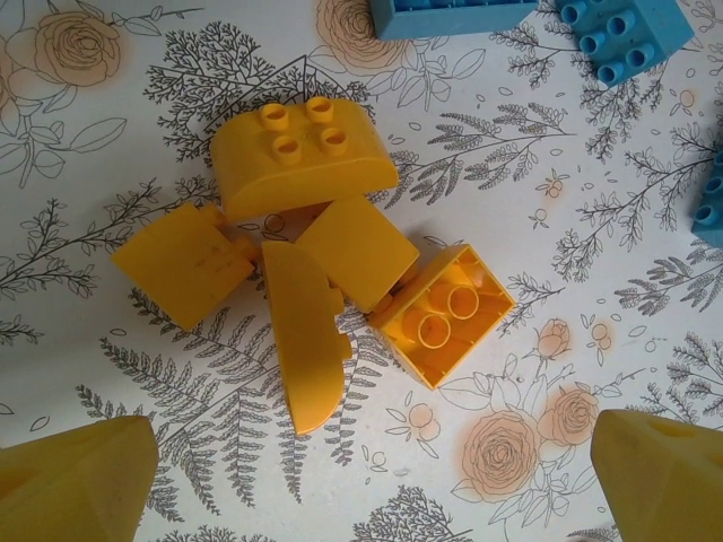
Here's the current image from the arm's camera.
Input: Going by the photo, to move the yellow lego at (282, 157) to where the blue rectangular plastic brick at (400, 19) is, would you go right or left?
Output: Right.
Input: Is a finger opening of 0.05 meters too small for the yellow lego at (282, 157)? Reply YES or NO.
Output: NO.
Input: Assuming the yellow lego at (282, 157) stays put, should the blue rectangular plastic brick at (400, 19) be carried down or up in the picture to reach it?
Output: Down.
